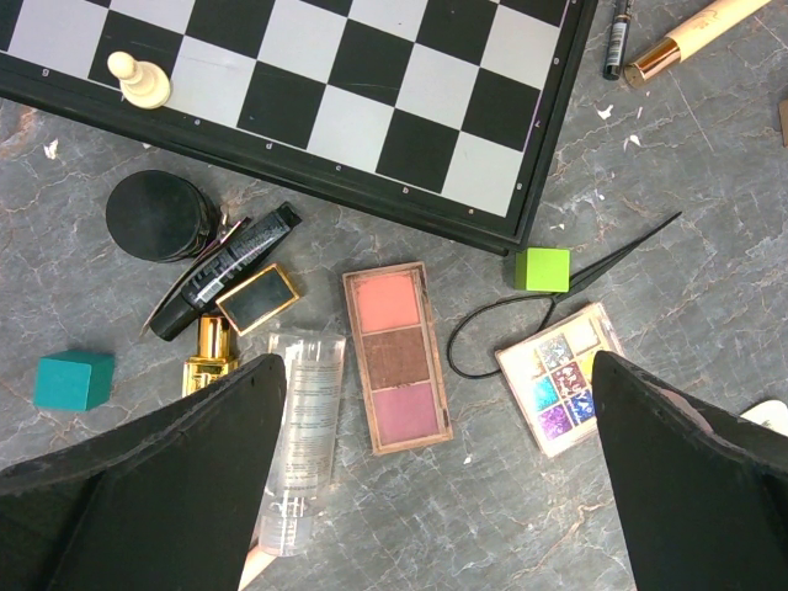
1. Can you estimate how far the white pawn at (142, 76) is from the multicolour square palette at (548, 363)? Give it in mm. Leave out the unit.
256
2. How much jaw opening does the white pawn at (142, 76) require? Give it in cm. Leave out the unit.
2.7
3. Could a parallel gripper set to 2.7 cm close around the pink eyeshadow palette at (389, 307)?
nope
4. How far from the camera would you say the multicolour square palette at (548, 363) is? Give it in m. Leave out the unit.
0.319
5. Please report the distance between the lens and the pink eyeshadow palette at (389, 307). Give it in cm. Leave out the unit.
30.6
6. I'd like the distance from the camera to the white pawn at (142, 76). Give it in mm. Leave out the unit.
238
